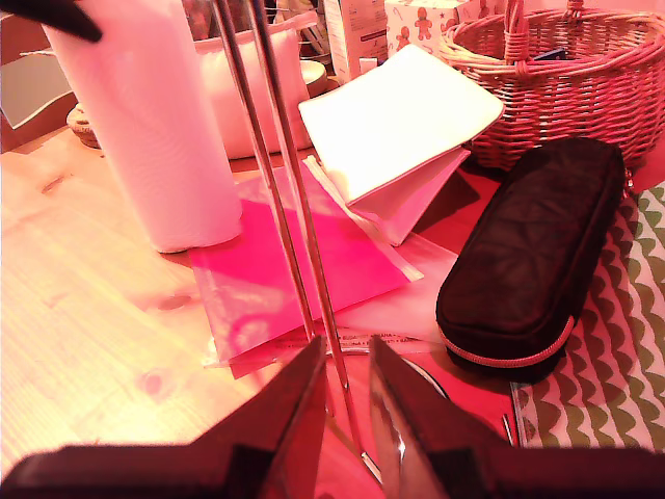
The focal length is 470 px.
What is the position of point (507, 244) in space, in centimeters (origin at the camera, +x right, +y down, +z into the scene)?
(11.4, -0.5, 31.9)

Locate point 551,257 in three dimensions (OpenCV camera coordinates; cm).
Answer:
(13.3, 0.3, 29.7)

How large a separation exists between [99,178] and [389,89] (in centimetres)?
38.9

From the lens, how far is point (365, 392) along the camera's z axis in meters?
0.31

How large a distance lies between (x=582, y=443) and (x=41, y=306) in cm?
43.9

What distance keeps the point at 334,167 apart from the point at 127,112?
174 mm

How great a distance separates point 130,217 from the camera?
526 millimetres

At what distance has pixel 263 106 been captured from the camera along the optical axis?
55.7cm

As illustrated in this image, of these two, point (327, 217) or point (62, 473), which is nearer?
point (62, 473)

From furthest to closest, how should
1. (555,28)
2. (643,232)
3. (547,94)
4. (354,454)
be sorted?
(555,28), (547,94), (643,232), (354,454)

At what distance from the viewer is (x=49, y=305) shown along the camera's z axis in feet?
1.40

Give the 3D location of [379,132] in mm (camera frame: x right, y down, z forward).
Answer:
(37, -111, 437)

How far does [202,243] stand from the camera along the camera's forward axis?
436mm

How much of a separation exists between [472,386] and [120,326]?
28.4 centimetres

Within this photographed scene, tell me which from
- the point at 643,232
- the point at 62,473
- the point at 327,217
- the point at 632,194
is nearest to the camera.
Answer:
the point at 62,473

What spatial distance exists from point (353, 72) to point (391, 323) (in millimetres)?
474

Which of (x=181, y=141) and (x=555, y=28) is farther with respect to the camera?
(x=555, y=28)

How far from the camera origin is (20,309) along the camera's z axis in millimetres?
428

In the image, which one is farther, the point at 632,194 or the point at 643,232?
the point at 632,194

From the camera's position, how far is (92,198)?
57.3 centimetres

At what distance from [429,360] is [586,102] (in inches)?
10.13

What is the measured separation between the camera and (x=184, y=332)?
378 millimetres

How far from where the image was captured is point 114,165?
0.40 meters
